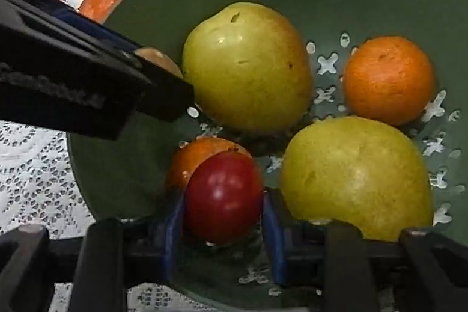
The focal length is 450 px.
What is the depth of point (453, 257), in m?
0.077
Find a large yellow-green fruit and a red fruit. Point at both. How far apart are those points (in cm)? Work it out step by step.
Large yellow-green fruit: at (360, 172), depth ≈ 15.8 cm
Red fruit: at (223, 194), depth ≈ 13.9 cm
Difference across the image ≈ 5.0 cm
Depth difference = 15.8 - 13.9 = 1.9 cm
Total distance = sqrt(difference across the image^2 + depth difference^2) = sqrt(5.0^2 + 1.9^2) = 5.3 cm
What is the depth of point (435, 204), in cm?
19.7
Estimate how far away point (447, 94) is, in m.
0.224
